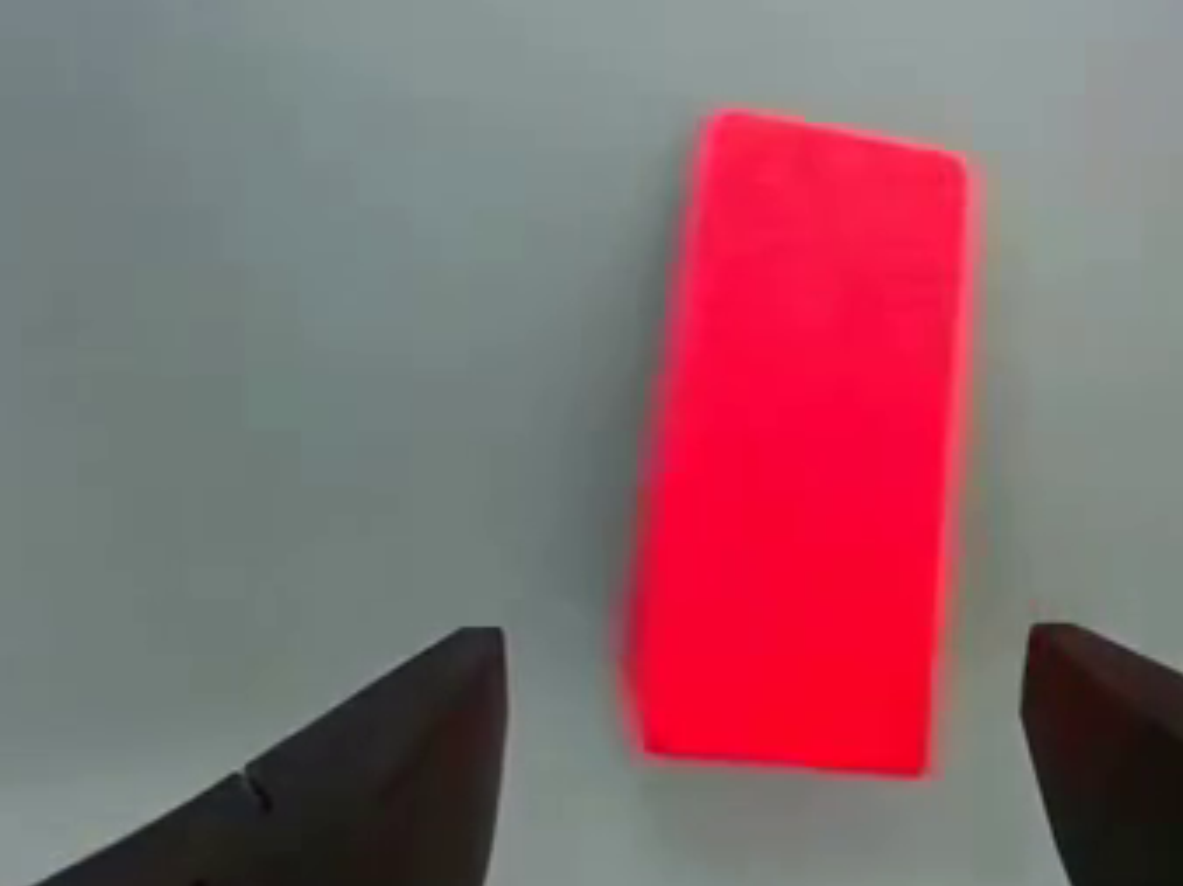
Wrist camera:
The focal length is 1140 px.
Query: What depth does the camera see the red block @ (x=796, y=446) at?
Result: 12.4 cm.
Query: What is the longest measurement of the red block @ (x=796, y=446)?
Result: 6.9 cm.
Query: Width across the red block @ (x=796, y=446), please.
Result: 3.4 cm.
